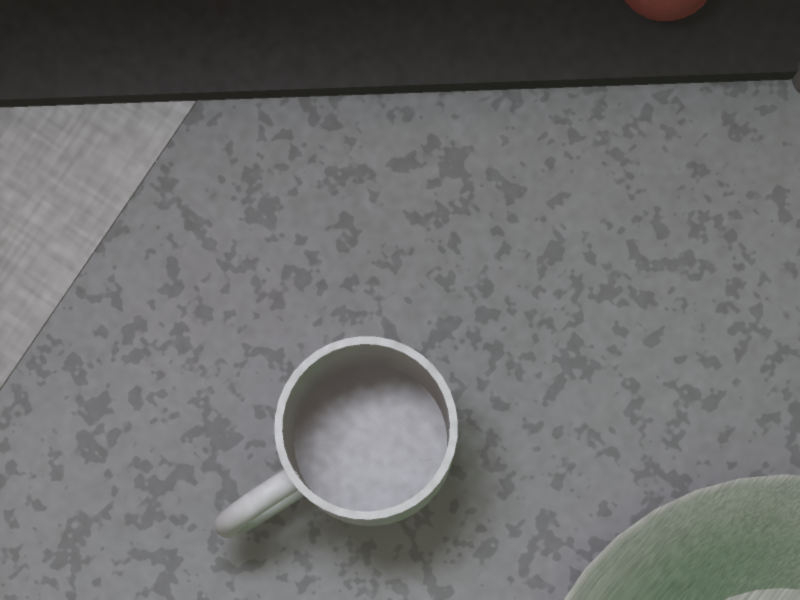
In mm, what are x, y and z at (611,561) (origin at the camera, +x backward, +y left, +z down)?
(-825, -86, 107)

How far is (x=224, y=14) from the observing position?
86.4cm

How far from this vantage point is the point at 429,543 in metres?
0.85

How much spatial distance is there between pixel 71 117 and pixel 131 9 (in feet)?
0.17

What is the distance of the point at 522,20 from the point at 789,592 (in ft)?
0.87

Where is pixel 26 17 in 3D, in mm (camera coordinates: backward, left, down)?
(-865, 160, -121)

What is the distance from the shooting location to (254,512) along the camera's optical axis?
0.78 m

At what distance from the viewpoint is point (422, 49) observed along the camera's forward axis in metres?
0.86

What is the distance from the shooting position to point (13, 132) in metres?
0.87

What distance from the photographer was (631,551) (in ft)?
2.71

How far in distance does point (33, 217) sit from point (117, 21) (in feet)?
0.30

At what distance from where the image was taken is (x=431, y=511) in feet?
2.79

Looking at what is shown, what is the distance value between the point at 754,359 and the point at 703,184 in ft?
0.26

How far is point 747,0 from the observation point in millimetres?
863

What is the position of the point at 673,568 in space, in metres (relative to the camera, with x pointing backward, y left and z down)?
(-0.833, -0.113, 0.111)

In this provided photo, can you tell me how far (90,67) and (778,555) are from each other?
0.35 meters

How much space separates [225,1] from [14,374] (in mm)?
183

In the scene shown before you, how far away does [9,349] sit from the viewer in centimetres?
85.8
